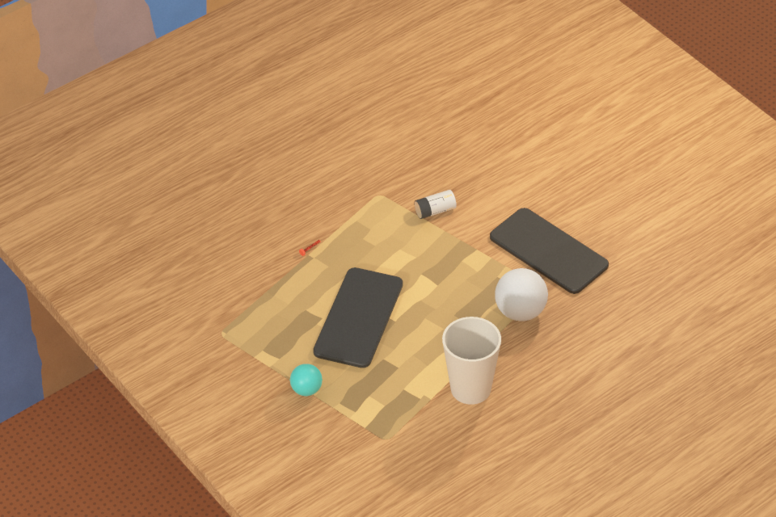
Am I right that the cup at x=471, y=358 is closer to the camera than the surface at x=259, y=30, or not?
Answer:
Yes
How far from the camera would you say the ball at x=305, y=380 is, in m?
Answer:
Approximately 2.68 m
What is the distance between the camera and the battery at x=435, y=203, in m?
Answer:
Approximately 2.90 m
